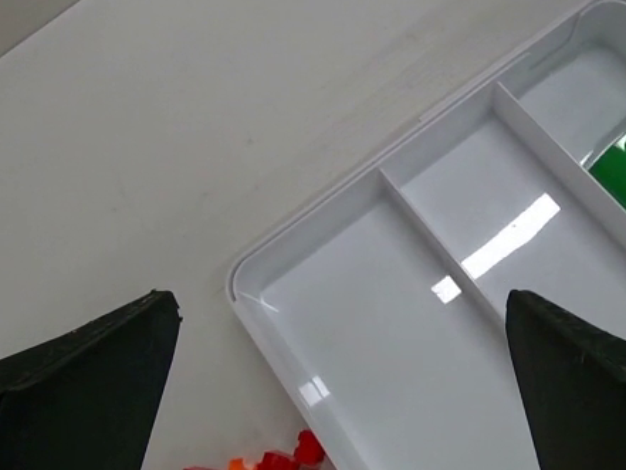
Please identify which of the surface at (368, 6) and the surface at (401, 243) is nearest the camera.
It's the surface at (401, 243).
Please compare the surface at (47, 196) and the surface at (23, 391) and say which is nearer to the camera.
The surface at (23, 391) is closer.
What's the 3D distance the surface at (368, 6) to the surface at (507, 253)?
About 0.199 meters apart.
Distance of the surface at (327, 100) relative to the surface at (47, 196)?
My estimate is 0.203 meters.
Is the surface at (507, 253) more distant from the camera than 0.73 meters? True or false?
False
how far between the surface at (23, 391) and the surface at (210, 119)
My estimate is 0.313 meters.
